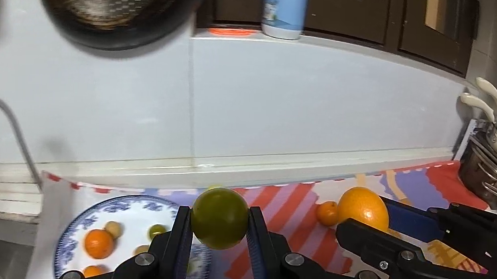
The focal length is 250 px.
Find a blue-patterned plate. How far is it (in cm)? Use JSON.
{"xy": [136, 212], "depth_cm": 35.3}
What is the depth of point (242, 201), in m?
0.12
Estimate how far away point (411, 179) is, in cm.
42.4
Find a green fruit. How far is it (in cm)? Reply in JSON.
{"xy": [220, 212], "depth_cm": 10.9}
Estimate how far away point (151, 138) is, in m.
0.36
